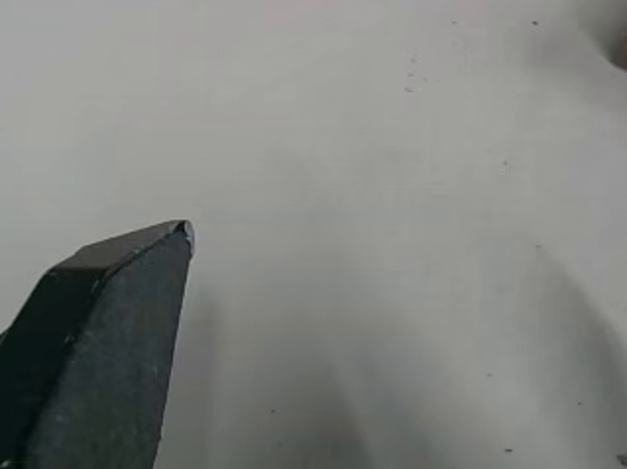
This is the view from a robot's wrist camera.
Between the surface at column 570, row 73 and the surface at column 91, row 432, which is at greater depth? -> the surface at column 570, row 73
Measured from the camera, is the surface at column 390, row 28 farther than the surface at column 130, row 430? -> yep
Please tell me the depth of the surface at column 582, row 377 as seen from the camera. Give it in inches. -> 5.3 in
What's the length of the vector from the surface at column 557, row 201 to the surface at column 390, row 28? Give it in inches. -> 2.6 in
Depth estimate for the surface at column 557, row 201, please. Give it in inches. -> 6.3 in
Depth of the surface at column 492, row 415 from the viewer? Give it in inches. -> 5.1 in
